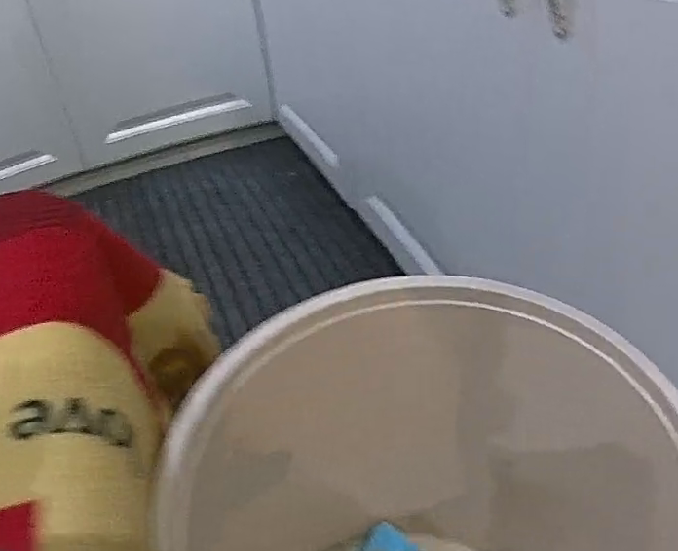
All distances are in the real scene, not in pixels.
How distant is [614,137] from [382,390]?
28.8cm

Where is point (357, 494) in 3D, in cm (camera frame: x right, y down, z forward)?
(1.7, 15.5, 41.4)

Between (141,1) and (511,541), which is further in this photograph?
(141,1)

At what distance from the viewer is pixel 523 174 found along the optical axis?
0.59 metres

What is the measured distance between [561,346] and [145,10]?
3.847ft

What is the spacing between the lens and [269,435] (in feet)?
1.07

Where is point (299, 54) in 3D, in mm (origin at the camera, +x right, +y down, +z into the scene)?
(-57, -440, 1135)

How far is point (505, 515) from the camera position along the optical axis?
0.41 metres

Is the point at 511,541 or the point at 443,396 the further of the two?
the point at 511,541

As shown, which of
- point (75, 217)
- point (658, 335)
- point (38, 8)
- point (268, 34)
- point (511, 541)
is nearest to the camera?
point (75, 217)

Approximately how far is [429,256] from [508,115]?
0.33 meters

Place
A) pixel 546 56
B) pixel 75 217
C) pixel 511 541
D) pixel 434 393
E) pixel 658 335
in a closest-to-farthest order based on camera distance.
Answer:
pixel 75 217
pixel 434 393
pixel 511 541
pixel 658 335
pixel 546 56

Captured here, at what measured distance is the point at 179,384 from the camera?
16.60 inches

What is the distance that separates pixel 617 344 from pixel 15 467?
0.29m

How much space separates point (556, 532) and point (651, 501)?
0.11 meters

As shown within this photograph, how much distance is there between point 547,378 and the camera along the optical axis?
334 millimetres

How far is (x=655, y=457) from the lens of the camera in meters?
0.28

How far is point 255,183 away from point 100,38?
18.61 inches

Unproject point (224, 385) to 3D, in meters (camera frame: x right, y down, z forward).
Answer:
(-0.056, 0.053, 0.286)

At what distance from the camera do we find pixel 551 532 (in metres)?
0.37

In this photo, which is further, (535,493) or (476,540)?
(476,540)

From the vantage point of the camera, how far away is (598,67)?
439mm

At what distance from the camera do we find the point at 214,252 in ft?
3.68
